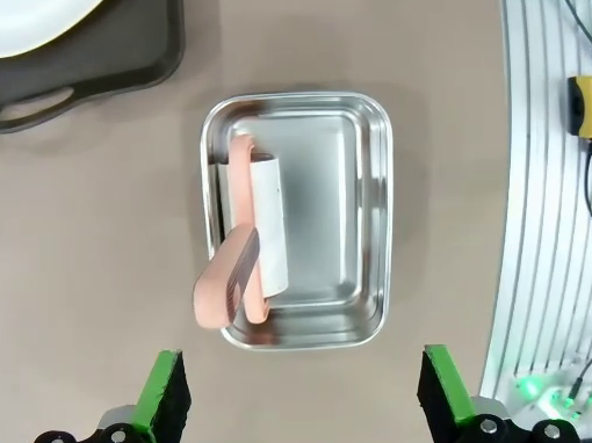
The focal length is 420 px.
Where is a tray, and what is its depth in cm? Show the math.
Location: (330, 139)
Edge pixels: (295, 93), (301, 348)
Size in pixels = √((301 − 295)² + (348 − 93)²) = 255 px
Real size ≈ 18.4 cm
Depth = focal length × real size ÷ size in pixels = 420 × 18.4 ÷ 255 = 30.3 cm
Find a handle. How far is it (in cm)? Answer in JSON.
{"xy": [219, 288], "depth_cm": 18.0}
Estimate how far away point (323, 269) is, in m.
0.354
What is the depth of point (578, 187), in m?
0.493
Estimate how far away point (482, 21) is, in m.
0.301
